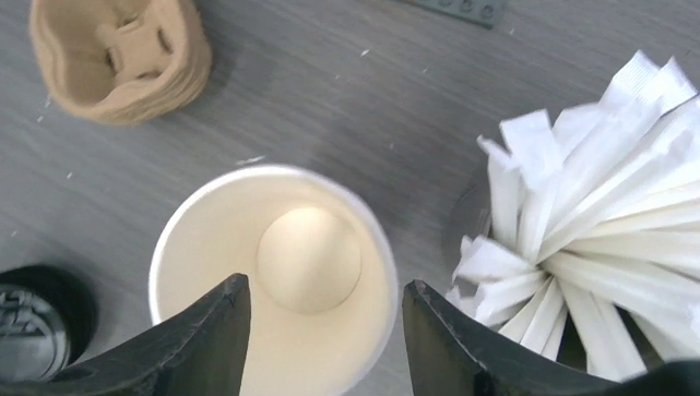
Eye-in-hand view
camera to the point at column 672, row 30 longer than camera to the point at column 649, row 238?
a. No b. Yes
b.
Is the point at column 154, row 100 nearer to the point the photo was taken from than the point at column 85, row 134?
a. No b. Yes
b.
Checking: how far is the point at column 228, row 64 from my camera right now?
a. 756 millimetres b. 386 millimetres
b.
